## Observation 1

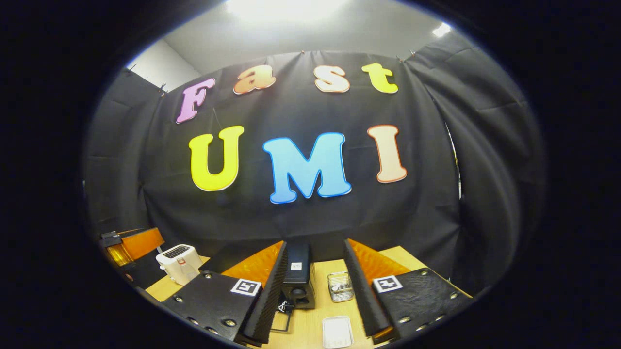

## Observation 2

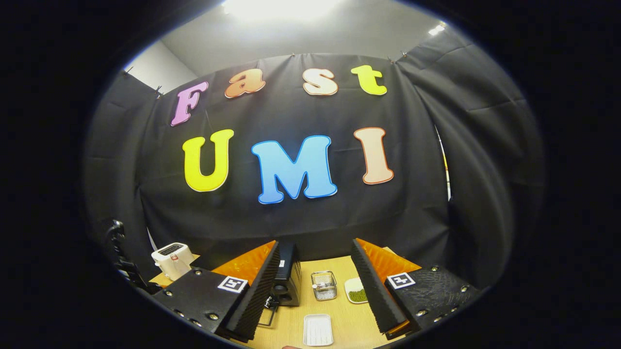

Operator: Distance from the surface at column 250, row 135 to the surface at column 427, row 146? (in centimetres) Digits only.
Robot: 88.1
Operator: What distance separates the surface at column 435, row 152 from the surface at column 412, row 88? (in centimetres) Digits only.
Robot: 47.5
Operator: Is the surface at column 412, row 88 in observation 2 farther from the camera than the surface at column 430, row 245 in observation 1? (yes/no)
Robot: Yes.
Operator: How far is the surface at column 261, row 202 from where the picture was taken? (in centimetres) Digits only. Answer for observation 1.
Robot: 61.1
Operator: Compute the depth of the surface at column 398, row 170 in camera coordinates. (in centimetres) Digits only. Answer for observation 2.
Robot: 67.0
